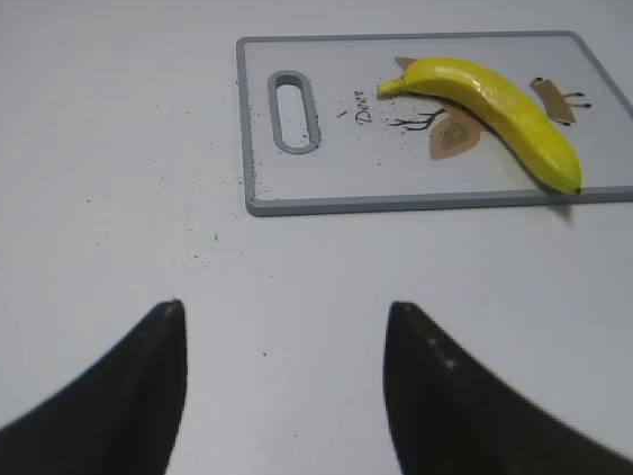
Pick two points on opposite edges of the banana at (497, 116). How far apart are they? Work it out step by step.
True size: about 16.5 cm
Edges: (406, 68), (577, 158)
Apparent size = sqrt((577 - 406)^2 + (158 - 68)^2) = 193 px
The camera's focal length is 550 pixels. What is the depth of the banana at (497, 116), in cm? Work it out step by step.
Distance = focal length * true size / apparent size = 550 * 16.5 / 193 = 47.0 cm
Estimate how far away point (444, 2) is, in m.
0.643
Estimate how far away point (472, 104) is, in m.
0.495
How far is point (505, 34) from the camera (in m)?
0.601
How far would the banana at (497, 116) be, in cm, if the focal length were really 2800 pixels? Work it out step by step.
Distance = focal length * true size / apparent size = 2800 * 16.5 / 193 = 239.4 cm
